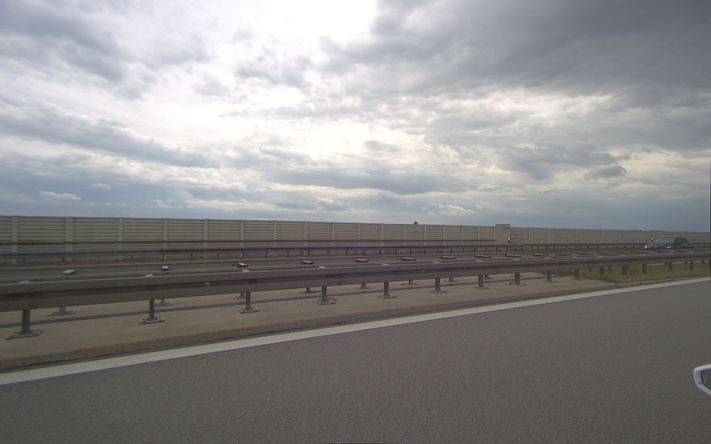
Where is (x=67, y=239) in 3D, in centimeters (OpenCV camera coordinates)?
(-1389, 67, 1742)

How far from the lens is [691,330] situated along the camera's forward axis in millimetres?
5278

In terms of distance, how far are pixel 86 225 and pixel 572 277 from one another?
2062 cm

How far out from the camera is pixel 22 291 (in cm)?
426

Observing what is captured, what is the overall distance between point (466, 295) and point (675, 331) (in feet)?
10.1

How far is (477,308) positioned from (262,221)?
17711mm

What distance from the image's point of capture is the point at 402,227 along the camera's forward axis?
2754 centimetres

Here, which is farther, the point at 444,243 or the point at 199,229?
the point at 444,243

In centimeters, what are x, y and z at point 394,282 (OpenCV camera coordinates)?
(84, 128, 834)

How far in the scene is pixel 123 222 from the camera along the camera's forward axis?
18.6 meters

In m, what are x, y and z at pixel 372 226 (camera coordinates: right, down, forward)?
(1.03, 0.13, 26.26)

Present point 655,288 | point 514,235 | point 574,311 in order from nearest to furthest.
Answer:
point 574,311 < point 655,288 < point 514,235

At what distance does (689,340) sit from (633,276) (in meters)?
6.90

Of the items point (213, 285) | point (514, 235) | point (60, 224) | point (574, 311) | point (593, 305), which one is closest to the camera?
point (213, 285)

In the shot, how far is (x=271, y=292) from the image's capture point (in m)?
6.91

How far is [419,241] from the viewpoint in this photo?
1056 inches

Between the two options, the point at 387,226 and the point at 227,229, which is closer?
the point at 227,229

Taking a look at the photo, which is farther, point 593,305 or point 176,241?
point 176,241

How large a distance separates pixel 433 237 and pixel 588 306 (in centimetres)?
2238

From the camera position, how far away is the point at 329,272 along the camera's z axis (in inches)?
244

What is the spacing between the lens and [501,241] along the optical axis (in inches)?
1237

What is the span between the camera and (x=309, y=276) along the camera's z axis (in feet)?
19.7

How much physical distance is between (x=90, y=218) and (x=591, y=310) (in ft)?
68.2
